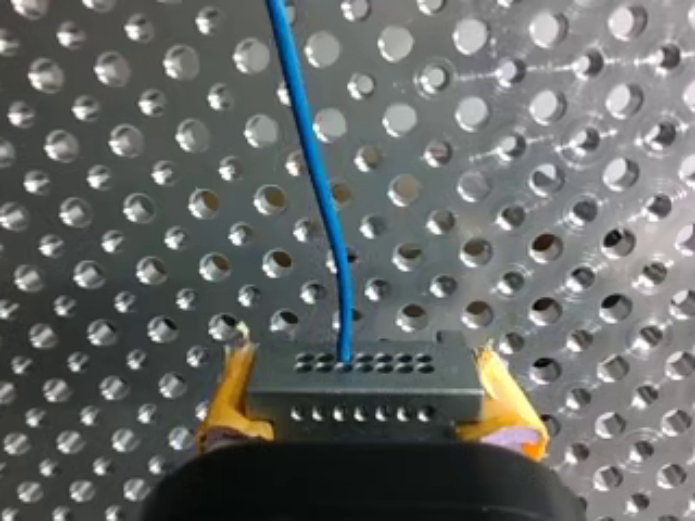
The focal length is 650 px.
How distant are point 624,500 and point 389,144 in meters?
0.141

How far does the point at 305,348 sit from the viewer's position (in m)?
0.125

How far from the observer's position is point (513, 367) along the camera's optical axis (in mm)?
204

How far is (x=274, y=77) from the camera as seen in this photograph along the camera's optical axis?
0.185 meters

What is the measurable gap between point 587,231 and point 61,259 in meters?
0.160

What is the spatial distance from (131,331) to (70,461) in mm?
58

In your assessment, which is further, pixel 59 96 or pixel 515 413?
pixel 59 96

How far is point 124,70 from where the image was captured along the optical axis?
0.616 feet

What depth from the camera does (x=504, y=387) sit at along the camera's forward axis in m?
0.122

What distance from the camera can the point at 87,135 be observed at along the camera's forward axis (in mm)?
195

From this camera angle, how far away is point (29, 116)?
0.196 meters

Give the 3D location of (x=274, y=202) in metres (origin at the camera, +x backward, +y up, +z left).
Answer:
(-0.197, 0.017, 0.022)

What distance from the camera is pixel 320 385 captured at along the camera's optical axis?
4.48 inches

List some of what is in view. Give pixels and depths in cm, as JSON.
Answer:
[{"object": "table", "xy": [652, 218], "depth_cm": 18.7}, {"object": "connector", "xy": [365, 376], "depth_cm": 11.6}]

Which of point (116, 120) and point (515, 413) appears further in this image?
point (116, 120)

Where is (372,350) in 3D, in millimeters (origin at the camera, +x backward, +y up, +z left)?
(-124, -17, -5)

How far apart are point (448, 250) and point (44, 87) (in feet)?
0.415
